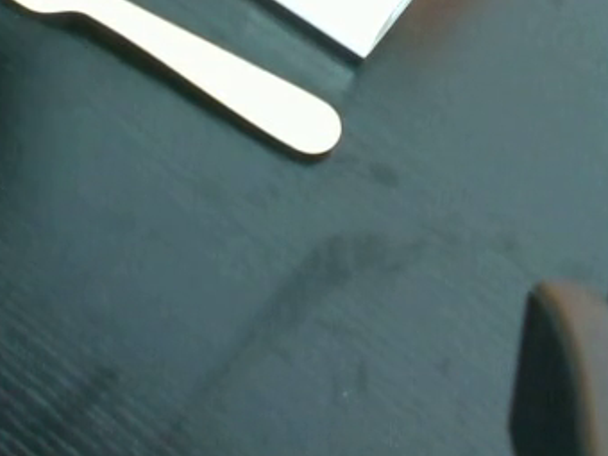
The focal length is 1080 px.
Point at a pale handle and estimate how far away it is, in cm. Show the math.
Location: (299, 118)
Edges: (85, 6), (336, 139)
Size in pixels = sqrt((336 - 85)^2 + (139 - 6)^2) = 284 px
Actual size: about 10.5 cm
Distance = focal length * actual size / size in pixels = 1080 * 10.5 / 284 = 39.9 cm
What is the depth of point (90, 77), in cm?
39.3
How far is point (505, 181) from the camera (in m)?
0.401
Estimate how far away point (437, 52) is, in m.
0.429
